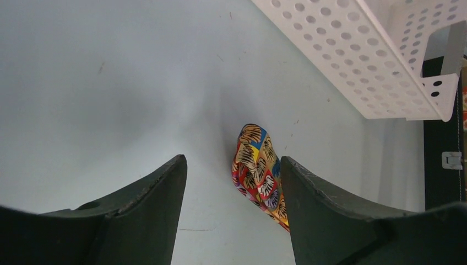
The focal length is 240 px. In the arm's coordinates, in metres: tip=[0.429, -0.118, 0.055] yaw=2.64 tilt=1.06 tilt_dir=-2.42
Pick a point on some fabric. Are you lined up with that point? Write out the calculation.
Fabric: pixel (256, 162)
Where the gripper would land if lowered straight down: (202, 159)
Offset right in the image ~ 0.022 m
Offset up in the image ~ -0.001 m
Image right, in the arm's axes = (cos(yaw), sin(yaw)) = (cos(2.64), sin(2.64)) = (-0.877, 0.481)
Image up, in the arm's axes = (-sin(yaw), cos(yaw)) = (-0.481, -0.877)
Move = offset right * image right + offset up * image up = 0.022 * (-0.877, 0.481) + (-0.001) * (-0.481, -0.877) = (-0.019, 0.011) m
New position = tip + move = (0.429, -0.118) + (-0.019, 0.011) = (0.410, -0.107) m
Length of the move = sqrt((-0.019)**2 + 0.011**2) = 0.022 m
Lined up (within 0.02 m)? 0.022 >= 0.02, so no
